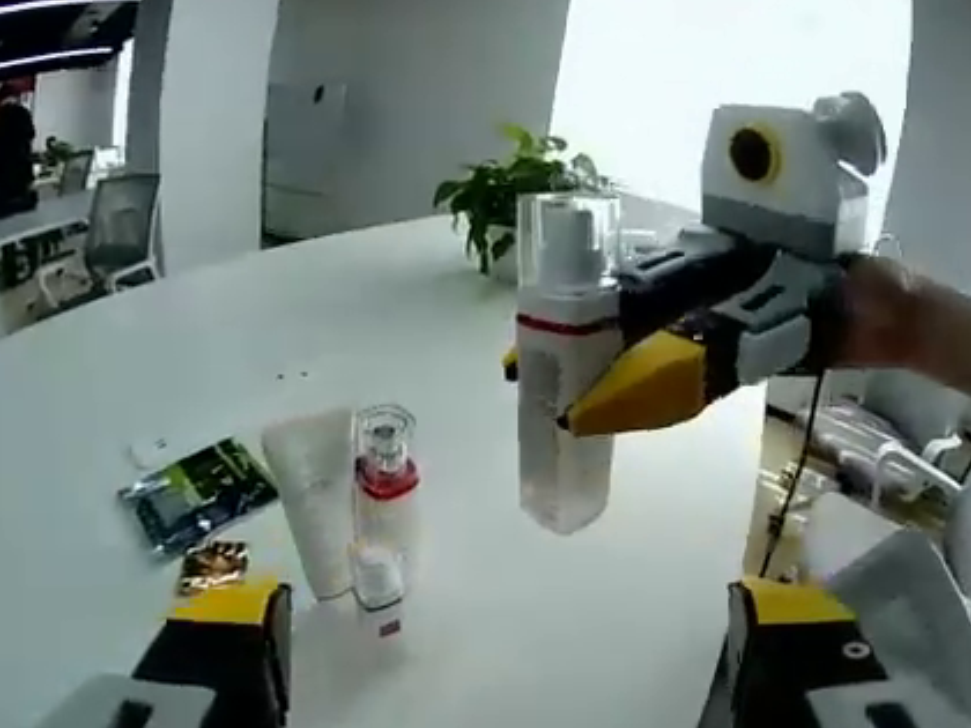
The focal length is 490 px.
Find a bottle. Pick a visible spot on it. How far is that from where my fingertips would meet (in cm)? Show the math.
Where the fingertips would meet: at (498, 555), depth ≈ 12.4 cm
Bottle: at (569, 338), depth ≈ 14.9 cm
Forward = object depth - fingertip depth = 14.9 - 12.4 = 2.5 cm
Right of the fingertips ≈ 2.1 cm
Down from the fingertips ≈ -5.9 cm
Distance = √(forward² + right² + down²) = √(2.5² + 2.1² + (-5.9)²) = 6.7 cm
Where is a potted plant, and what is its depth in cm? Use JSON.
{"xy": [486, 195], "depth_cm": 101.5}
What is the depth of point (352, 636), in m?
0.319
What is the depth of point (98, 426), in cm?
44.9
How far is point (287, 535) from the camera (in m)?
0.393
